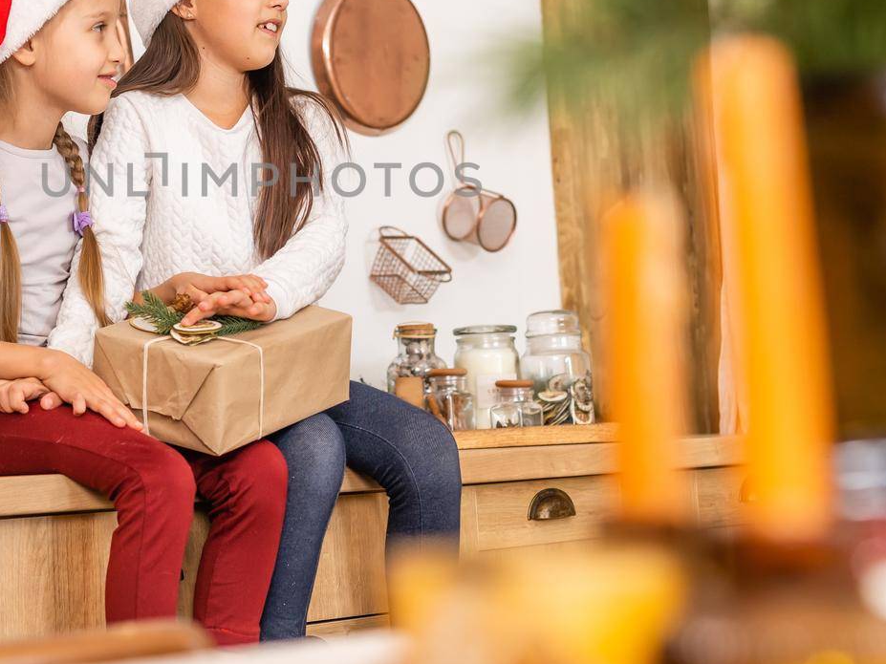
<question>Estimate depth: the hanging pan with black handle located at (370, 39). Use cm.</question>
<answer>~318cm.</answer>
<question>Report the longest visible dimension of the kraft paper gift box. Use cm.</question>
<answer>~26cm.</answer>
<question>Estimate the true distance between the kraft paper gift box located at (227, 376) and the hanging pan with black handle located at (370, 39). Use cm.</question>
<answer>~99cm.</answer>
